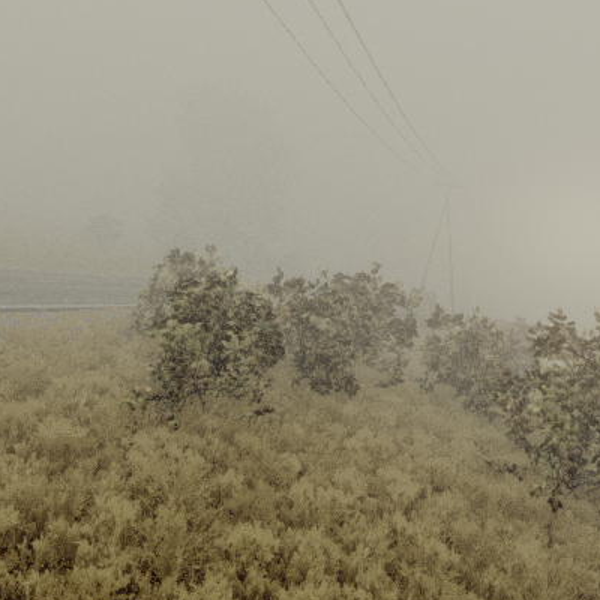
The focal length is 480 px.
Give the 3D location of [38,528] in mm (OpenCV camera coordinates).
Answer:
(-2958, 2607, 6120)

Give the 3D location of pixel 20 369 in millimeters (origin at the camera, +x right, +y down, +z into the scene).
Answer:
(-5350, 1307, 10165)

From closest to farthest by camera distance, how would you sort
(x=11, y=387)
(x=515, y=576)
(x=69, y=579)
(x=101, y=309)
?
(x=69, y=579), (x=515, y=576), (x=11, y=387), (x=101, y=309)

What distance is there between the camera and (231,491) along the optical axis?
7397 millimetres

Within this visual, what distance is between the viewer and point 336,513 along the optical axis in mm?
7306

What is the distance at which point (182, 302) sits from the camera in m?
9.30

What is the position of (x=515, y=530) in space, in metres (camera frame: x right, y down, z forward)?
(3.64, 3.84, 7.93)

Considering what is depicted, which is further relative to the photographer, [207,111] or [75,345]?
[207,111]

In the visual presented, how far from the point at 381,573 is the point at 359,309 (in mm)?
7794

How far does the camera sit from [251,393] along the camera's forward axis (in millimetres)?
11174

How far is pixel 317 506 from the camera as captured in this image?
7.11 metres

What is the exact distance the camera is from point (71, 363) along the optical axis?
36.9ft

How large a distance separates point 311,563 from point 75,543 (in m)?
2.65

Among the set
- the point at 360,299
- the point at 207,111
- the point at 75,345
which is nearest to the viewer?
the point at 75,345

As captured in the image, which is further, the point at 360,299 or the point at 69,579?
the point at 360,299

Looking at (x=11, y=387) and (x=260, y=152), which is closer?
(x=11, y=387)

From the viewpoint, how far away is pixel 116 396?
10.3 m

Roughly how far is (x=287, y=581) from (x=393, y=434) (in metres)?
5.26
